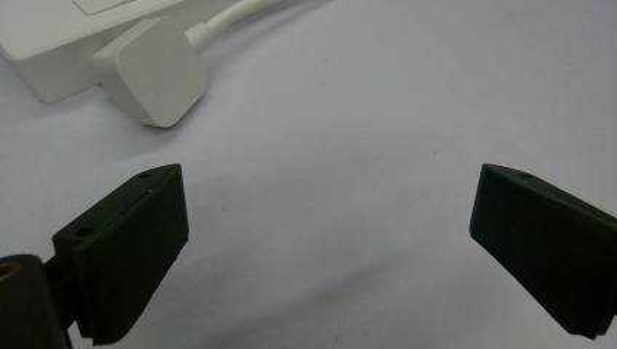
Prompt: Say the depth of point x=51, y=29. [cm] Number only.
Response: 12.7

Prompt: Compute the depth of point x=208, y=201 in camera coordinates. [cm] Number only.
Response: 12.4

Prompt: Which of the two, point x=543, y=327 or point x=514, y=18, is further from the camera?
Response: point x=514, y=18

